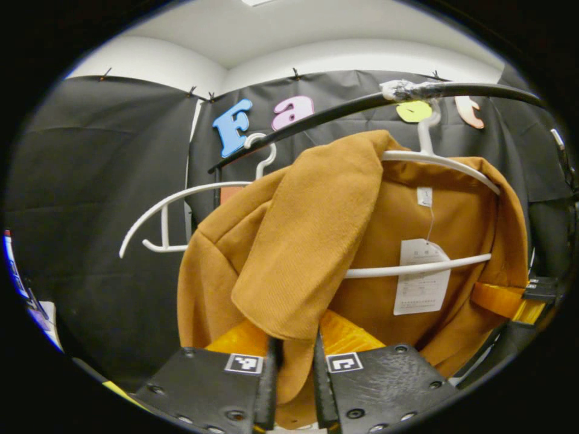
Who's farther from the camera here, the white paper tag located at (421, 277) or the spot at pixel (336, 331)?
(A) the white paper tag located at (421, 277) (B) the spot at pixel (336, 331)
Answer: (A)
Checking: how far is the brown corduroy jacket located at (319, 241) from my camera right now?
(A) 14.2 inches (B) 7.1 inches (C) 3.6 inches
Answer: (C)
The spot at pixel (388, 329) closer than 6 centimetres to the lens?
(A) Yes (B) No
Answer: (B)
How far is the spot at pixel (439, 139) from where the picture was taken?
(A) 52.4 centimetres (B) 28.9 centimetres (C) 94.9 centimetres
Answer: (A)
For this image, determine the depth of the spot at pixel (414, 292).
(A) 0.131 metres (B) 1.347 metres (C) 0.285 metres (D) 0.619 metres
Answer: (A)
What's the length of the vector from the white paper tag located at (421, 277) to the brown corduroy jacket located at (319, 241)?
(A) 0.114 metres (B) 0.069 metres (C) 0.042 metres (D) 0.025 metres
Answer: (A)
